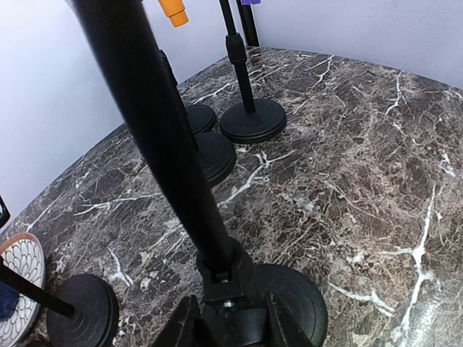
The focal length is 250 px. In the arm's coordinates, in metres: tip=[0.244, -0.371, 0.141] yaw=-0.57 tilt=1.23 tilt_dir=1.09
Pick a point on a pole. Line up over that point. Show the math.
Pole: pixel (116, 25)
Where the gripper would land: (231, 305)
Gap right in the picture: about 0.003 m
Gap up in the picture: about 0.014 m
Picture right, in the arm's axes = (cos(yaw), sin(yaw)) = (cos(-0.57), sin(-0.57)) = (0.842, -0.540)
Picture up, in the arm's axes = (-sin(yaw), cos(yaw)) = (0.540, 0.842)
Move = gap right * picture right + gap up * picture up = 0.003 * (0.842, -0.540) + 0.014 * (0.540, 0.842) = (0.010, 0.010) m
Goal = tip + move = (0.244, -0.371) + (0.010, 0.010) = (0.254, -0.361) m
Length of the move = sqrt(0.010^2 + 0.010^2) = 0.014 m
Lined up to begin with (within 0.02 m)? 0.014 < 0.02, so yes
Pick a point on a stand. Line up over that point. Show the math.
Stand: pixel (261, 305)
Where the gripper would land: (231, 305)
Gap right in the picture: about 0.013 m
Gap up in the picture: about -0.004 m
Picture right, in the arm's axes = (cos(yaw), sin(yaw)) = (cos(-0.57), sin(-0.57)) = (0.842, -0.540)
Picture up, in the arm's axes = (-sin(yaw), cos(yaw)) = (0.540, 0.842)
Move = gap right * picture right + gap up * picture up = 0.013 * (0.842, -0.540) + (-0.004) * (0.540, 0.842) = (0.009, -0.010) m
Goal = tip + move = (0.244, -0.371) + (0.009, -0.010) = (0.253, -0.381) m
Length of the move = sqrt(0.009^2 + (-0.010)^2) = 0.013 m
Lined up to begin with (within 0.02 m)? 0.013 < 0.02, so yes
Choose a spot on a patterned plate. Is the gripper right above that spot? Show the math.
Patterned plate: pixel (22, 252)
Where the gripper would land: (231, 305)
Gap right in the picture: about -0.384 m
Gap up in the picture: about 0.098 m
Picture right, in the arm's axes = (cos(yaw), sin(yaw)) = (cos(-0.57), sin(-0.57)) = (0.842, -0.540)
Picture up, in the arm's axes = (-sin(yaw), cos(yaw)) = (0.540, 0.842)
Move = gap right * picture right + gap up * picture up = -0.384 * (0.842, -0.540) + 0.098 * (0.540, 0.842) = (-0.270, 0.290) m
Goal = tip + move = (0.244, -0.371) + (-0.270, 0.290) = (-0.026, -0.081) m
Length of the move = sqrt((-0.270)^2 + 0.290^2) = 0.396 m
Lined up (within 0.02 m)? 0.396 >= 0.02, so no
